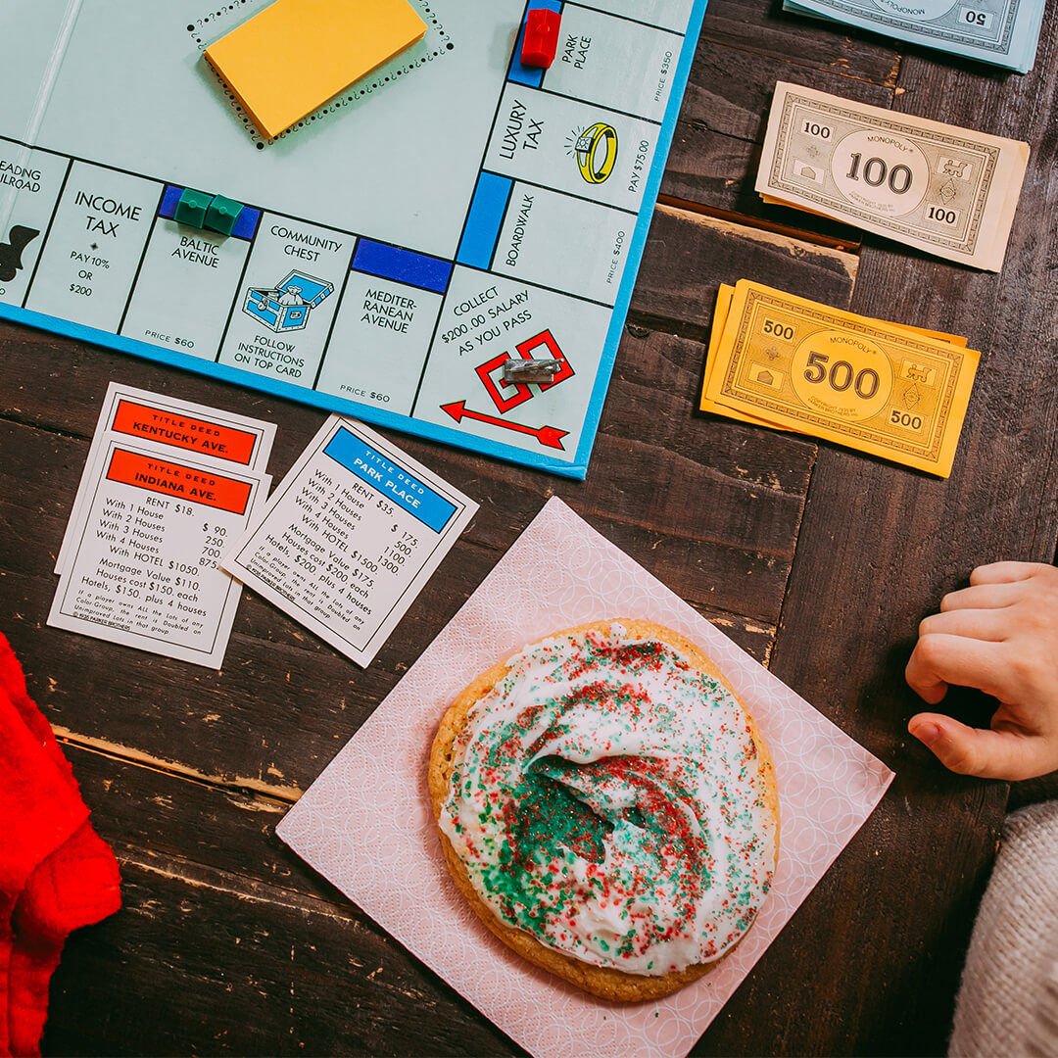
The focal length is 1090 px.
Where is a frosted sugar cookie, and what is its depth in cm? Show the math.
Pixel: (607, 808)
Opposite edges: (538, 644), (684, 983)
Span in the image = sqrt((684 - 538)^2 + (983 - 644)^2) = 369 px
Real span ≈ 14.0 cm
Depth = focal length * real span / span in the image = 1090 * 14.0 / 369 = 41.4 cm
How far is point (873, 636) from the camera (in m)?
0.440
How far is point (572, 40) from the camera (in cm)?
44.8
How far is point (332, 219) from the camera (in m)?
0.440
